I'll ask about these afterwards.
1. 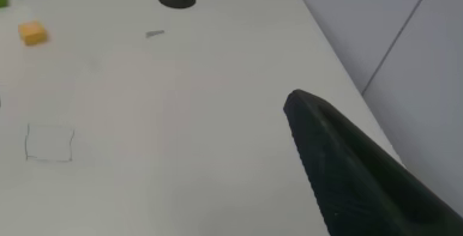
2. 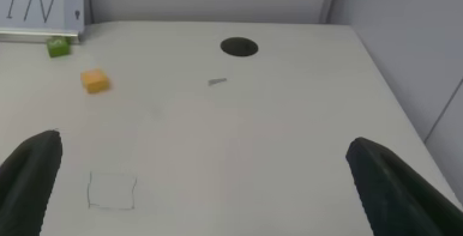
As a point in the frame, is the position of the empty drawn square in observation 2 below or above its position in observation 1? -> below
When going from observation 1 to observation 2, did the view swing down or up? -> up
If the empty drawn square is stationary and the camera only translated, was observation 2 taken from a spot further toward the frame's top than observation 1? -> yes
